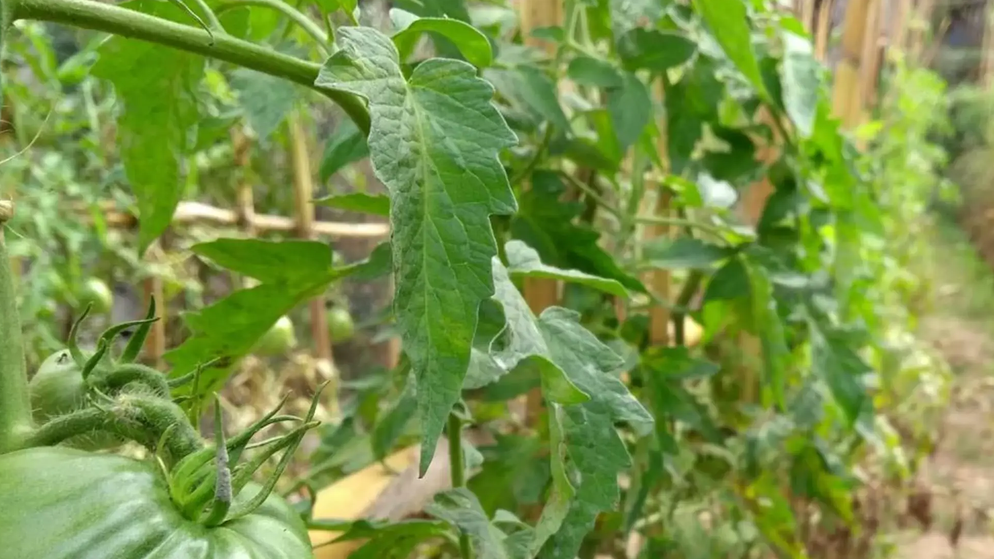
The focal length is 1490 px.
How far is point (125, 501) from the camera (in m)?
0.275
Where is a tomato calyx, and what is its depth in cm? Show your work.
Pixel: (230, 482)
Edge pixels: (179, 510), (322, 392)
Size in the image = sqrt((322 - 179)**2 + (510 - 392)**2) = 185 px
Physical size ~ 3.5 cm
Depth = focal length * physical size / size in the image = 1490 * 3.5 / 185 = 28.2 cm
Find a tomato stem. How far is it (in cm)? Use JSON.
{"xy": [173, 38], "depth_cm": 29.9}
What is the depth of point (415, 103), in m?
0.312
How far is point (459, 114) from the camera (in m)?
0.313
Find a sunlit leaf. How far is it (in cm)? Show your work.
Pixel: (431, 203)
Edge pixels: (391, 40), (428, 467)
Size in the image = sqrt((428 - 391)**2 + (467 - 40)**2) = 429 px
Physical size ~ 8.7 cm
Depth = focal length * physical size / size in the image = 1490 * 8.7 / 429 = 30.2 cm
